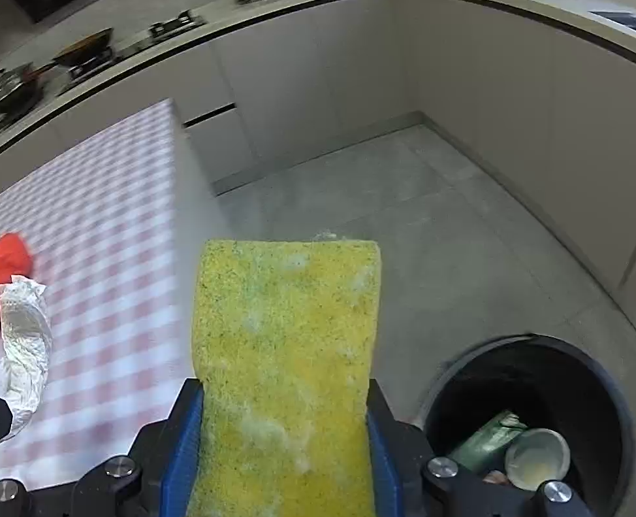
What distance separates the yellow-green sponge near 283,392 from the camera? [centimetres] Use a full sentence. Seen from the camera, the yellow-green sponge near 283,392 lies at a depth of 10.3cm.
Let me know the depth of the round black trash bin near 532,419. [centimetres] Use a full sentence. The z-distance from the camera to the round black trash bin near 532,419 is 44.4cm.
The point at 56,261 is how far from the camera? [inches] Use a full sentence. The estimated depth of the point at 56,261 from the camera is 12.9in.
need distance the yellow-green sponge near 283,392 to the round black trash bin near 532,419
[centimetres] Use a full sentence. distance from the yellow-green sponge near 283,392 to the round black trash bin near 532,419 is roughly 48.3cm
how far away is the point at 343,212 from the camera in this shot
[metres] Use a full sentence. In camera coordinates, the point at 343,212 has a depth of 1.623m.
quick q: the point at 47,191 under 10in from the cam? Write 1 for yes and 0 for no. 0
